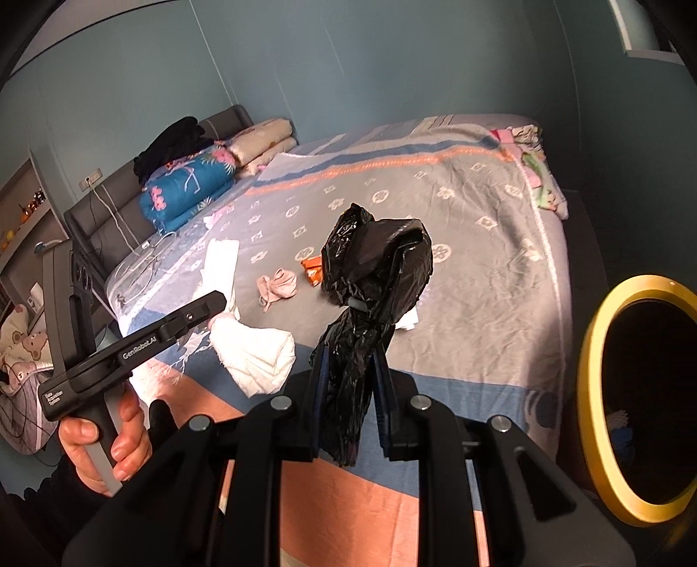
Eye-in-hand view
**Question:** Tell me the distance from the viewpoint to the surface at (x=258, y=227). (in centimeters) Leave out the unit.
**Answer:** 77.3

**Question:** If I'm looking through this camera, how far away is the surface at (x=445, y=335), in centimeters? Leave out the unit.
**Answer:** 30.9

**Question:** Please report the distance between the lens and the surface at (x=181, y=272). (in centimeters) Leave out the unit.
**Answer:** 79.0

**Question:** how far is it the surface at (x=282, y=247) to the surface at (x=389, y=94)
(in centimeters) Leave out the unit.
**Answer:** 144.1

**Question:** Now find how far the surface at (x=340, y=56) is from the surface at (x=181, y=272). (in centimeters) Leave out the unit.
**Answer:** 167.4

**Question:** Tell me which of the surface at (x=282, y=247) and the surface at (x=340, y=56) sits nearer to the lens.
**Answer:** surface at (x=282, y=247)

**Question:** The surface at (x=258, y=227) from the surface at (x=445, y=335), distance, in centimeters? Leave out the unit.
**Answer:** 65.4

